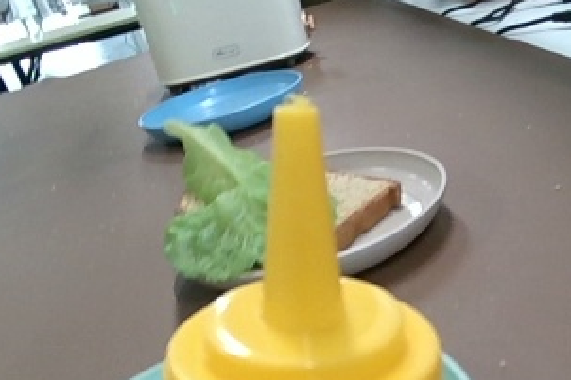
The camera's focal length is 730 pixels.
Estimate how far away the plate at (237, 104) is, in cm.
82.8
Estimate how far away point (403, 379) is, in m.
0.09
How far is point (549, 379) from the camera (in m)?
0.33
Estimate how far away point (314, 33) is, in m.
1.27
